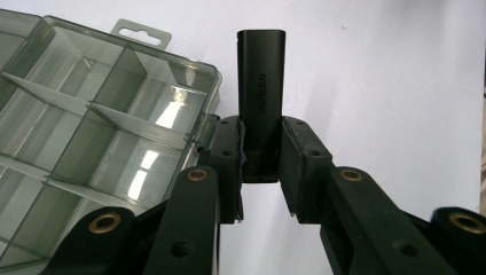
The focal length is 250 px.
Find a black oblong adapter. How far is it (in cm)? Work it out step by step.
Location: (261, 96)
Opposite edges: (261, 30), (261, 182)
Size in the image = 182 - 30 = 152 px
Physical size ≈ 5.9 cm
Distance from the camera = focal length * physical size / size in the image = 250 * 5.9 / 152 = 9.7 cm
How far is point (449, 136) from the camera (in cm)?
18.7
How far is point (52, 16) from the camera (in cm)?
16.9
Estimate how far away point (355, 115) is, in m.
0.191
